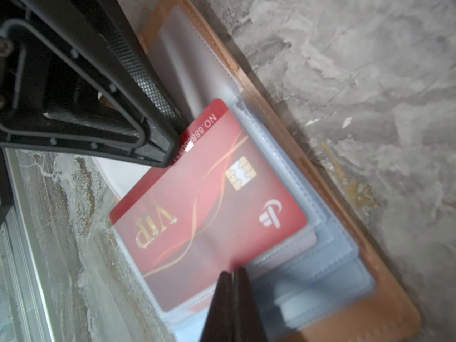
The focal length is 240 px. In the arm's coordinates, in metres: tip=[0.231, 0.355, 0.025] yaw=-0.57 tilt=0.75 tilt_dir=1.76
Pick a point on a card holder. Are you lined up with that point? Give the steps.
Card holder: pixel (367, 329)
Going straight down, the gripper lands at: (243, 270)
Offset right in the image ≈ 0.048 m
Offset up in the image ≈ -0.005 m
Image right, in the arm's axes = (cos(yaw), sin(yaw)) = (cos(-0.57), sin(-0.57)) = (0.842, -0.540)
Image up, in the arm's axes = (-sin(yaw), cos(yaw)) = (0.540, 0.842)
Move = offset right × image right + offset up × image up = 0.048 × (0.842, -0.540) + (-0.005) × (0.540, 0.842) = (0.038, -0.030) m
New position = tip + move = (0.231, 0.355) + (0.038, -0.030) = (0.269, 0.325) m
Distance to move = √(0.038² + (-0.030)²) = 0.048 m
Lined up (within 0.02 m)? 0.048 ≥ 0.02, so no
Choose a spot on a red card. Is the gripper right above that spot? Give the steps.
Red card: pixel (211, 203)
Going straight down, the gripper lands at: (243, 270)
Offset right in the image ≈ -0.006 m
Offset up in the image ≈ 0.030 m
Image right, in the arm's axes = (cos(yaw), sin(yaw)) = (cos(-0.57), sin(-0.57)) = (0.842, -0.540)
Image up, in the arm's axes = (-sin(yaw), cos(yaw)) = (0.540, 0.842)
Move = offset right × image right + offset up × image up = -0.006 × (0.842, -0.540) + 0.030 × (0.540, 0.842) = (0.011, 0.028) m
New position = tip + move = (0.231, 0.355) + (0.011, 0.028) = (0.242, 0.383) m
Distance to move = √(0.011² + 0.028²) = 0.030 m
Lined up (within 0.02 m)? 0.030 ≥ 0.02, so no
